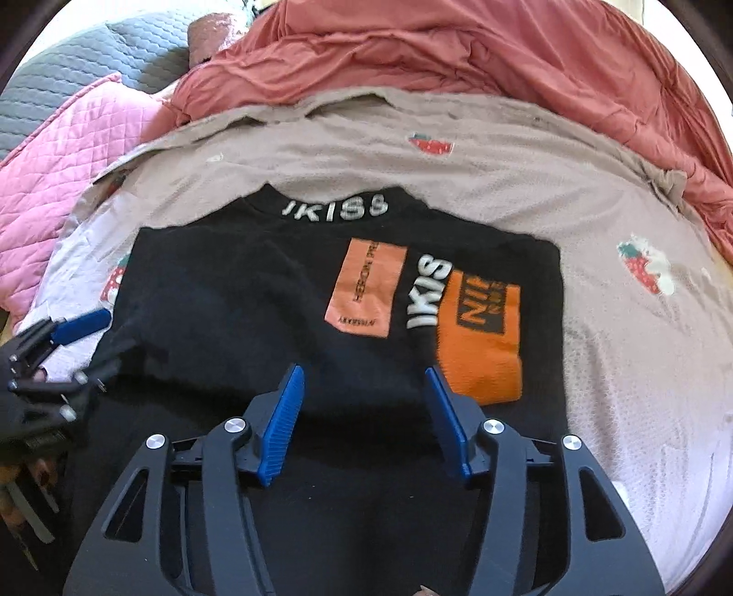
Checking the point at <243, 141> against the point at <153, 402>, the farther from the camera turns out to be the point at <243, 141>.
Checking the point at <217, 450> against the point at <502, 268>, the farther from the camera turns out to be the point at <502, 268>.
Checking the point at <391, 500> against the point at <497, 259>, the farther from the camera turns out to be the point at <497, 259>.
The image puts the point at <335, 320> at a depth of 6.6 inches.
